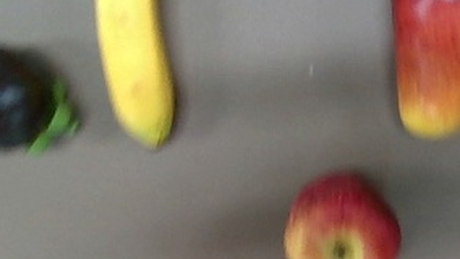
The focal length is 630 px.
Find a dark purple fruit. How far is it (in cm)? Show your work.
Location: (5, 102)
Edge pixels: (1, 147), (24, 53)
Span in pixels = √((24 − 1)² + (147 − 53)²) = 97 px
Physical span ≈ 5.6 cm
Depth = focal length × physical span ÷ span in pixels = 630 × 5.6 ÷ 97 = 36.4 cm
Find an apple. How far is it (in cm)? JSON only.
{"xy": [344, 229], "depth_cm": 36.1}
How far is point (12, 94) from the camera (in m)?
0.346
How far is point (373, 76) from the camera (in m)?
0.387
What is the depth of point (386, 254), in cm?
36.7
